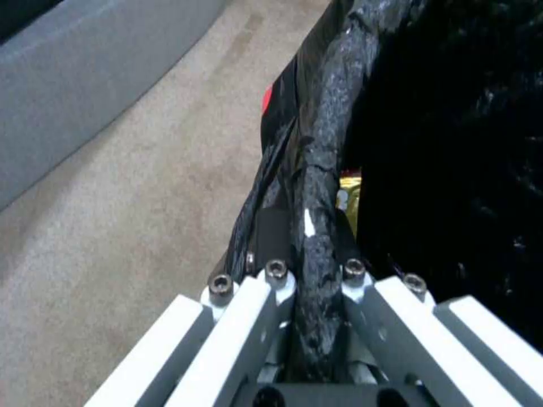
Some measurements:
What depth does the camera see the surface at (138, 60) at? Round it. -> 59 cm
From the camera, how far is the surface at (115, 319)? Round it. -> 41 cm
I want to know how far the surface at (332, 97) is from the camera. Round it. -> 11 cm
